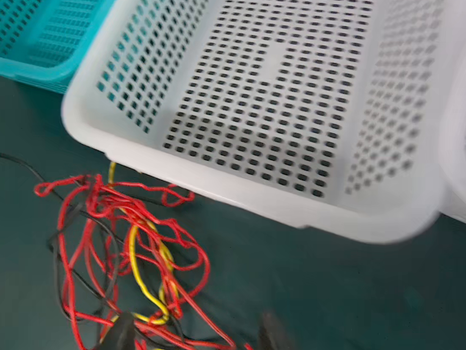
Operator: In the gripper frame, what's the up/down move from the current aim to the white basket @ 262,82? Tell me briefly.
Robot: Roughly 2.1 centimeters up.
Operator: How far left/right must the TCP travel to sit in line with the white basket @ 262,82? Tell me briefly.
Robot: Close to 7.7 centimeters right.
